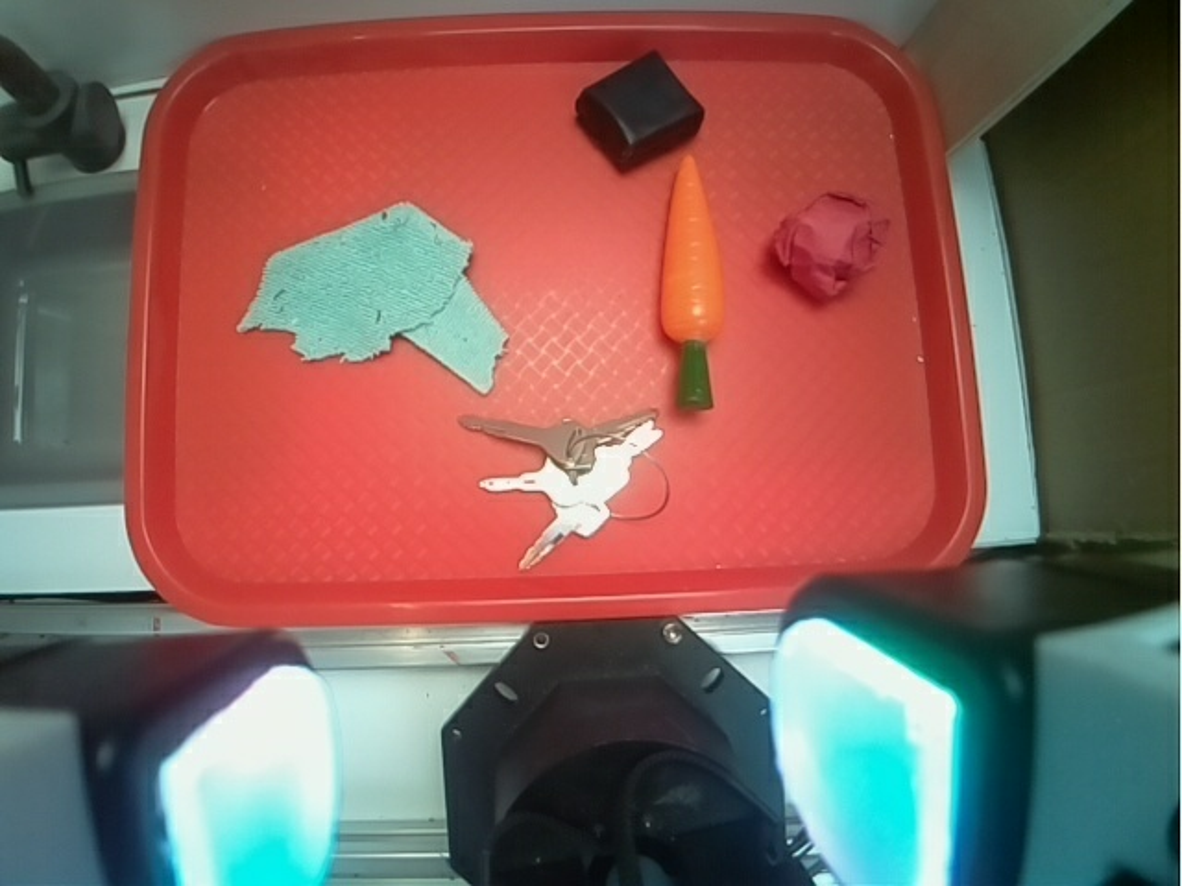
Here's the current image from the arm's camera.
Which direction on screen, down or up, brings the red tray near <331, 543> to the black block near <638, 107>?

Up.

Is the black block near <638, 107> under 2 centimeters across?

No.

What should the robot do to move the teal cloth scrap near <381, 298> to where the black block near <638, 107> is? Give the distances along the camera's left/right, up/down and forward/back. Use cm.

12.1 centimeters to the right; 9.1 centimeters up; 0.2 centimeters back.

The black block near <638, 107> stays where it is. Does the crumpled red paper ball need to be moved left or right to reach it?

Left.

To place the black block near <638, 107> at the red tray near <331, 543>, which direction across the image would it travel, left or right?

Left.

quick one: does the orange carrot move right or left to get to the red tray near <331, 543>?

Left.

